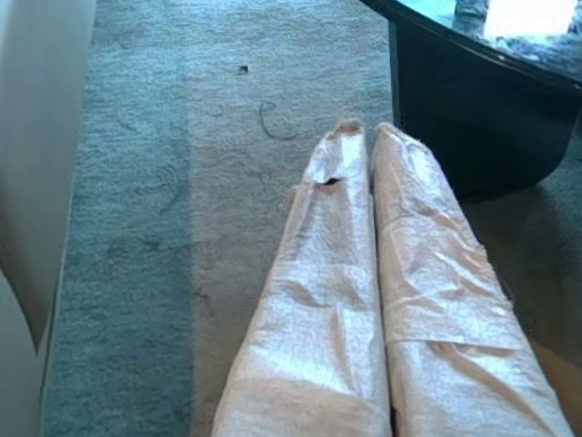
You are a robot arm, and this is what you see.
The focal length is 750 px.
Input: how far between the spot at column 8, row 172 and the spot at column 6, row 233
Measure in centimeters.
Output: 4.7 cm
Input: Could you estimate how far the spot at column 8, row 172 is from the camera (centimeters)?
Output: 55.9 cm
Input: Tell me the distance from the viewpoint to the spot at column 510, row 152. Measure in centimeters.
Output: 97.7 cm
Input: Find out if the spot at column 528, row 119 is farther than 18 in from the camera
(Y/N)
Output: Y
